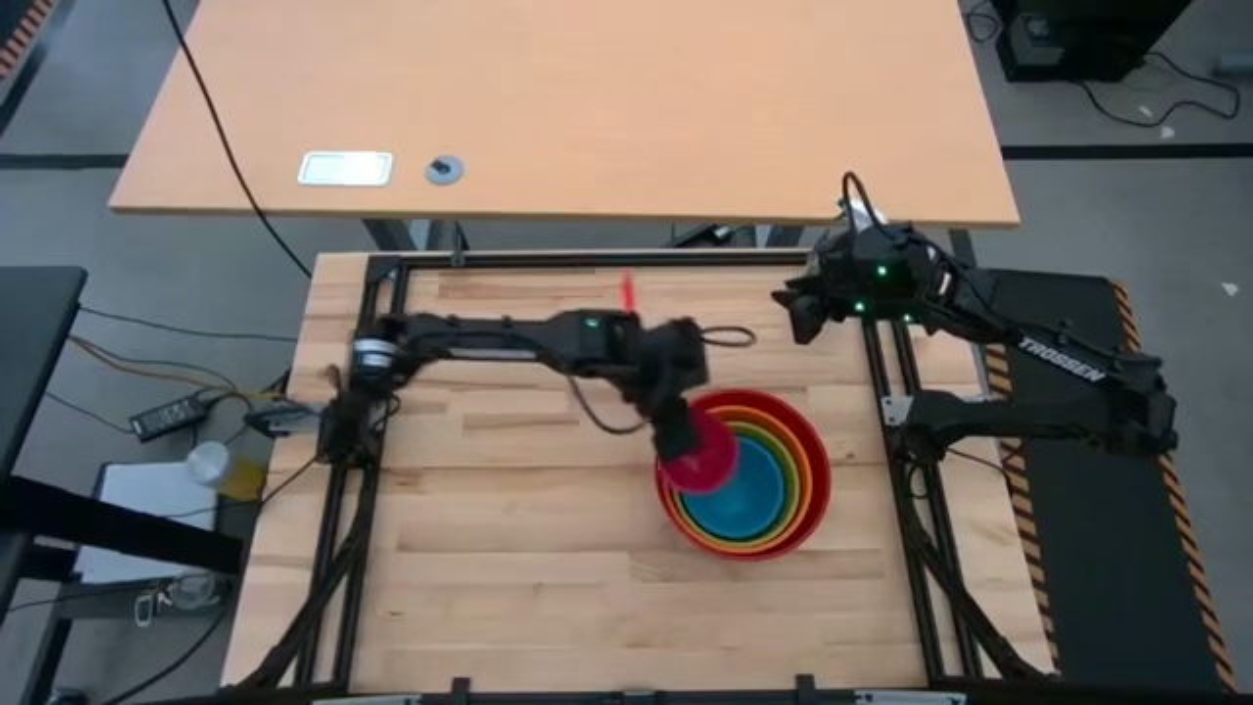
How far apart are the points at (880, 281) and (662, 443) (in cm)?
32.2
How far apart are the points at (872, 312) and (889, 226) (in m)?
0.111
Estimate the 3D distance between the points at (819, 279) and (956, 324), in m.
0.209
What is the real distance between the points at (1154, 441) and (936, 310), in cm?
28.8
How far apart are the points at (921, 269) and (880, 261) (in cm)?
4.9
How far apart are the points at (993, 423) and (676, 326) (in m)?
0.472
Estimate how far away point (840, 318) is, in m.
0.802
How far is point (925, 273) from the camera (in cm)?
68.5
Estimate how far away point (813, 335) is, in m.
0.770
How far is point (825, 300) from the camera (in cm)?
80.0
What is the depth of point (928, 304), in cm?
68.0
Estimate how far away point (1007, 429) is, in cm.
83.0
